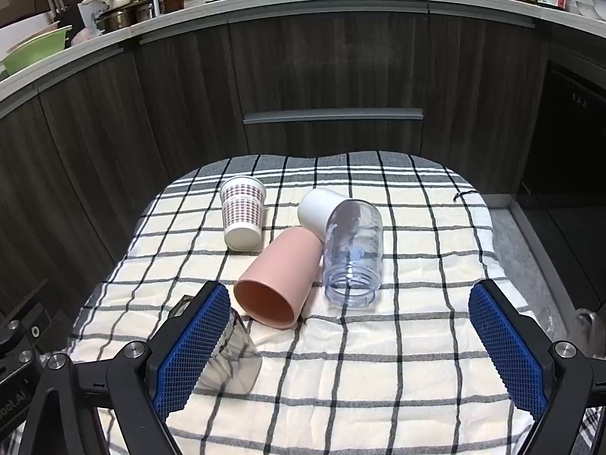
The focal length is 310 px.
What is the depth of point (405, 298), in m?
0.352
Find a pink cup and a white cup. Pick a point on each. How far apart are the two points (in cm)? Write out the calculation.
Pink cup: pixel (274, 287), depth ≈ 28.6 cm
White cup: pixel (320, 202), depth ≈ 40.9 cm
Gap across the image ≈ 8.6 cm
Depth gap = 40.9 − 28.6 = 12.3 cm
Total distance = √(gap across the image² + depth gap²) = √(8.6² + 12.3²) = 15.0 cm
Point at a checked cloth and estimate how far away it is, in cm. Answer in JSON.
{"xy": [385, 404], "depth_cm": 24.7}
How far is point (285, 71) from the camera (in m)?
0.900
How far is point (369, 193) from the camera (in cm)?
52.2
